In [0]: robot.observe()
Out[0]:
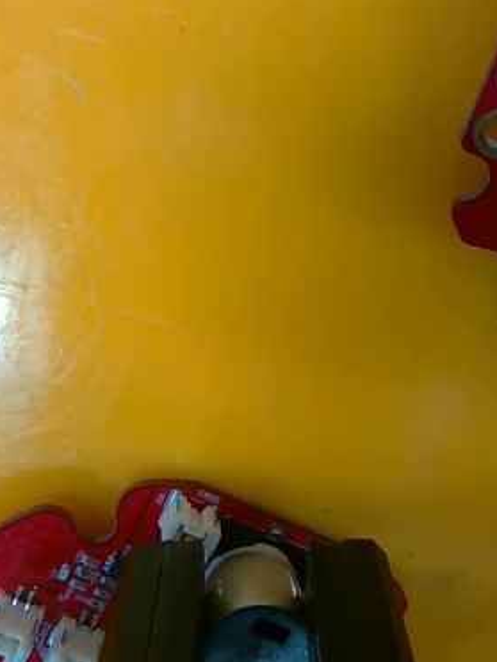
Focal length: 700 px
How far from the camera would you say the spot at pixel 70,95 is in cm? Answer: 8.2 cm
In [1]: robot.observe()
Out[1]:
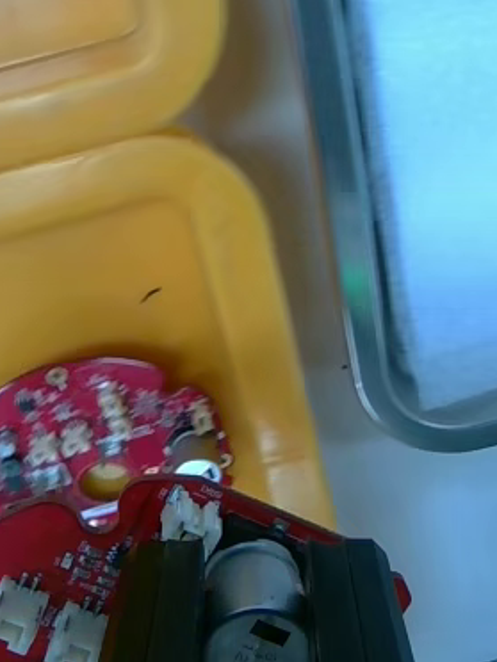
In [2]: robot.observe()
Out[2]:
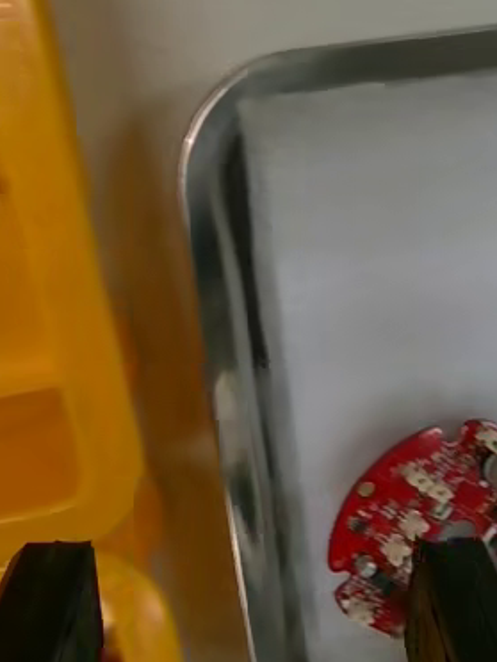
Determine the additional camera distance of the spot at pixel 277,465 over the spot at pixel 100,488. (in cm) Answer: 7.6 cm
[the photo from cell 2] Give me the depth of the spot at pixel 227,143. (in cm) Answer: 20.2 cm
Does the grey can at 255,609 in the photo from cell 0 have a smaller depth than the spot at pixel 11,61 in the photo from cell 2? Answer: Yes
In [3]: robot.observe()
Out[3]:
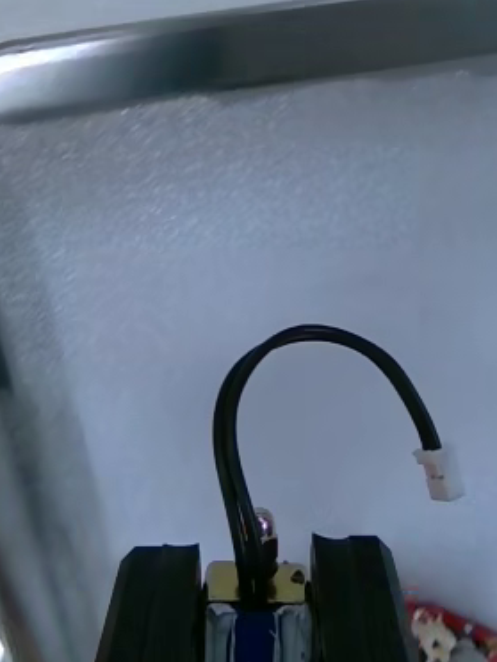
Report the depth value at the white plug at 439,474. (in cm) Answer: 17.4 cm
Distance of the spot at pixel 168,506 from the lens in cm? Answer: 16.8 cm
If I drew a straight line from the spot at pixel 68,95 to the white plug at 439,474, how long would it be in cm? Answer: 12.4 cm
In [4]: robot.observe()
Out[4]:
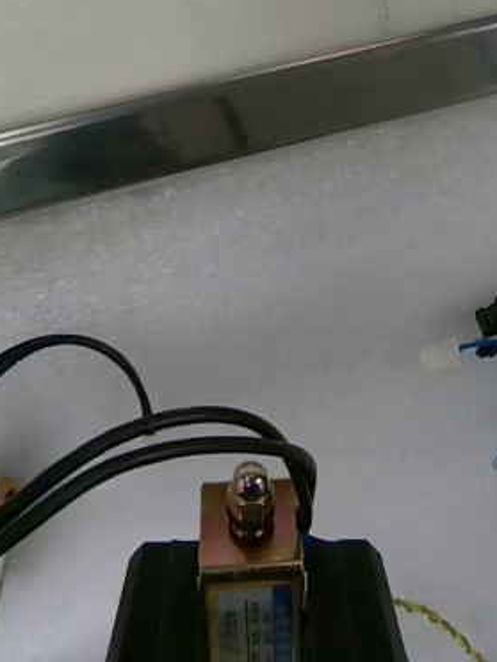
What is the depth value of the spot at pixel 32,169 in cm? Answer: 11.8 cm
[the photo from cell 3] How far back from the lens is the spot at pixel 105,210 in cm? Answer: 13.8 cm
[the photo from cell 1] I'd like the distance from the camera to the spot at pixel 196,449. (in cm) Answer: 24.3 cm
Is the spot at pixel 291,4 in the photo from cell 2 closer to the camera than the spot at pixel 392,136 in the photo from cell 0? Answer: No
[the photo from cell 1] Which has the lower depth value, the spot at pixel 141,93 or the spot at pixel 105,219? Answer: The spot at pixel 141,93
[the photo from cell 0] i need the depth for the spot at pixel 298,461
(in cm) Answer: 11.1 cm
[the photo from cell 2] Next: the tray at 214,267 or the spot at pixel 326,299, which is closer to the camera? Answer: The tray at 214,267
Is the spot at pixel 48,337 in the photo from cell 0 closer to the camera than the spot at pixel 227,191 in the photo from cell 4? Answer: Yes
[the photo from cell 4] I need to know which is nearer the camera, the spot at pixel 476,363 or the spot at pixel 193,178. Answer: The spot at pixel 193,178
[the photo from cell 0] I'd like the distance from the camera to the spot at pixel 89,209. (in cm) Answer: 9.0 cm
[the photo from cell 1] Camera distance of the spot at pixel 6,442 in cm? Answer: 24.1 cm
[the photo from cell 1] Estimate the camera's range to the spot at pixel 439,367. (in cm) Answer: 25.9 cm
